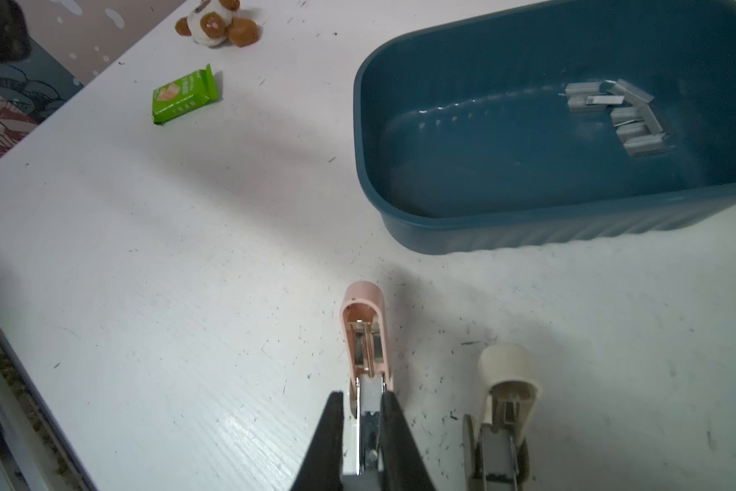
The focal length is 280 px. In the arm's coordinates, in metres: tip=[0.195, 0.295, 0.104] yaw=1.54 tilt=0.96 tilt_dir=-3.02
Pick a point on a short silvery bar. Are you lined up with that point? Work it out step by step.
Short silvery bar: at (370, 387)
Going straight down, the gripper lands at: (391, 403)
Gap right in the picture ~ -0.007 m
Gap up in the picture ~ 0.008 m
Picture right, in the arm's axes = (cos(yaw), sin(yaw)) = (cos(1.54), sin(1.54)) = (0.031, 1.000)
Picture up, in the arm's axes = (-sin(yaw), cos(yaw)) = (-1.000, 0.031)
Move = gap right * picture right + gap up * picture up = -0.007 * (0.031, 1.000) + 0.008 * (-1.000, 0.031) = (-0.008, -0.007) m
Goal = tip + move = (0.195, 0.295) + (-0.008, -0.007) = (0.187, 0.288) m
Length of the move = sqrt((-0.008)**2 + (-0.007)**2) = 0.011 m
Lined up (within 0.02 m)? 0.011 < 0.02, so yes
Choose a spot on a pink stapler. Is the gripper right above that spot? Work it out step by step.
Pink stapler: at (363, 328)
Going straight down, the gripper lands at: (391, 403)
Gap right in the picture ~ -0.007 m
Gap up in the picture ~ 0.033 m
Picture right, in the arm's axes = (cos(yaw), sin(yaw)) = (cos(1.54), sin(1.54)) = (0.031, 1.000)
Picture up, in the arm's axes = (-sin(yaw), cos(yaw)) = (-1.000, 0.031)
Move = gap right * picture right + gap up * picture up = -0.007 * (0.031, 1.000) + 0.033 * (-1.000, 0.031) = (-0.033, -0.006) m
Goal = tip + move = (0.195, 0.295) + (-0.033, -0.006) = (0.162, 0.289) m
Length of the move = sqrt((-0.033)**2 + (-0.006)**2) = 0.034 m
Lined up (within 0.02 m)? 0.034 >= 0.02, so no
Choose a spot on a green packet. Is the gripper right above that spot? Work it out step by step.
Green packet: at (185, 93)
Going straight down, the gripper lands at: (391, 403)
Gap right in the picture ~ -0.223 m
Gap up in the picture ~ 0.302 m
Picture right, in the arm's axes = (cos(yaw), sin(yaw)) = (cos(1.54), sin(1.54)) = (0.031, 1.000)
Picture up, in the arm's axes = (-sin(yaw), cos(yaw)) = (-1.000, 0.031)
Move = gap right * picture right + gap up * picture up = -0.223 * (0.031, 1.000) + 0.302 * (-1.000, 0.031) = (-0.309, -0.214) m
Goal = tip + move = (0.195, 0.295) + (-0.309, -0.214) = (-0.114, 0.081) m
Length of the move = sqrt((-0.309)**2 + (-0.214)**2) = 0.376 m
Lined up (within 0.02 m)? 0.376 >= 0.02, so no
